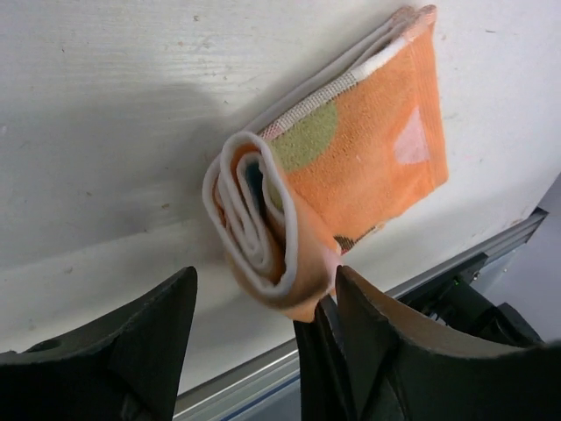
distance, fingertips to the towel seen at <368, 167>	0.09 metres
